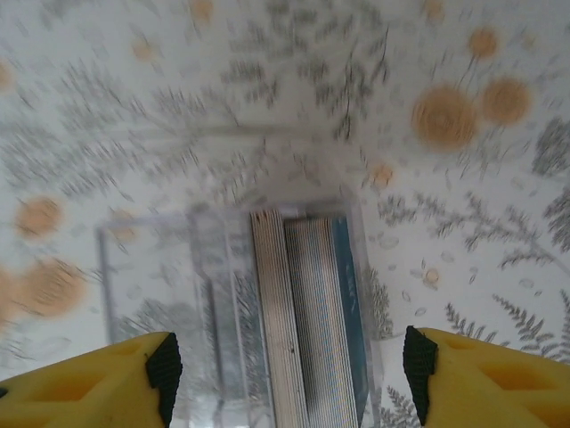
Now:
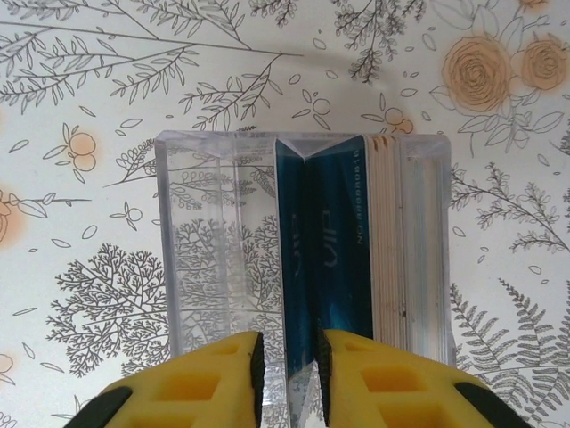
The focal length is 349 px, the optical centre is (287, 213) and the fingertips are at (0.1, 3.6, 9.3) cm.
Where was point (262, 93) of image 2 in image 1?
[261, 163]
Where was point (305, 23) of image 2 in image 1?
[290, 102]
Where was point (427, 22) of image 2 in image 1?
[392, 84]
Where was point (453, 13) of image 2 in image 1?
[414, 73]
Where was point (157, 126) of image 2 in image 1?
[181, 202]
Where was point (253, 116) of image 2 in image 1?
[256, 183]
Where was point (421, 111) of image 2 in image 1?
[398, 158]
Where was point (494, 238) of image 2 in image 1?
[482, 259]
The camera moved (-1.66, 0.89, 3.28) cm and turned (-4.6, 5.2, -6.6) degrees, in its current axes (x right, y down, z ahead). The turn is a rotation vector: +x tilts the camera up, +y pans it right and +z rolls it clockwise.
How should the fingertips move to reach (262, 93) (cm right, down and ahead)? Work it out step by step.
In image 1: (261, 163)
Lens distortion: small
With the camera's turn undone = (261, 163) rotated by (4.6, -5.2, 6.6) degrees = (236, 129)
Disparity in y = 129 - 93 = 36 px
Pixels from centre = 129 - 213 = -84 px
Depth = (focal length × move down - pixels from centre × move ahead) / disparity = (349 × 0.89 - (-84) × 3.28) / 36 = (310.61 - (-275.52)) / 36 = 586.13 / 36 = 16.3 cm
Right of the camera = (x - centre x) × depth / focal length = (262 - 287) × 16.3 / 349 = -1.2 cm
Down from the camera = (y - centre y) × depth / focal length = (93 - 213) × 16.3 / 349 = -5.6 cm
Offset = (right, down, depth) - fingertips = (-1.2, -5.6, 16.3) - (0.1, 3.6, 9.3) = (-1.3, -9.2, 7.0) cm
Between the fingers? no
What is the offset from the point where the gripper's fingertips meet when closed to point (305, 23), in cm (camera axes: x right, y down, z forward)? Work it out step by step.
In image 1: (290, 102)
Lens distortion: small
With the camera's turn undone = (290, 102) rotated by (4.6, -5.2, 6.6) degrees = (273, 69)
Disparity in y = 69 - 23 = 46 px
Pixels from centre = 69 - 213 = -144 px
Depth = (focal length × move down - pixels from centre × move ahead) / disparity = (349 × 0.89 - (-144) × 3.28) / 46 = (310.61 - (-472.32)) / 46 = 782.93 / 46 = 17.0 cm
Right of the camera = (x - centre x) × depth / focal length = (305 - 287) × 17.0 / 349 = 0.9 cm
Down from the camera = (y - centre y) × depth / focal length = (23 - 213) × 17.0 / 349 = -9.3 cm
Offset = (right, down, depth) - fingertips = (0.9, -9.3, 17.0) - (0.1, 3.6, 9.3) = (0.8, -12.9, 7.7) cm
Between the fingers? no
